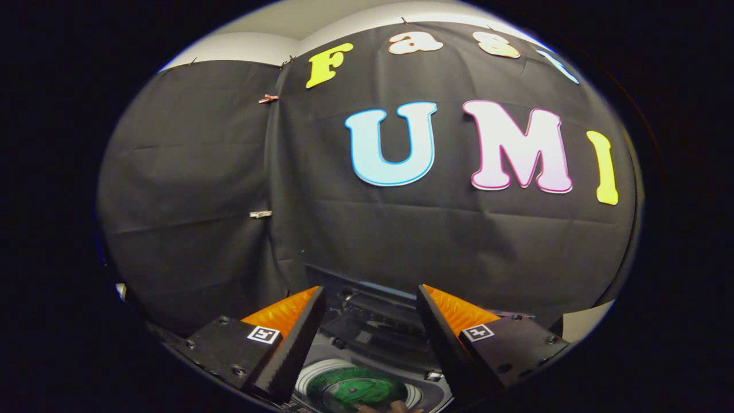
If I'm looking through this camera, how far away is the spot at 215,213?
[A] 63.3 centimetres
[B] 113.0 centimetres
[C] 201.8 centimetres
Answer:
A
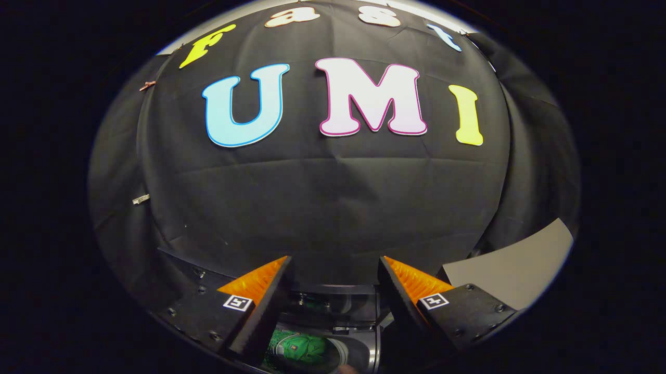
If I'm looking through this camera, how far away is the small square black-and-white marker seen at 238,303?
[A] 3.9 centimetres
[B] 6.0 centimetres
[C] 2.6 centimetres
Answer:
B
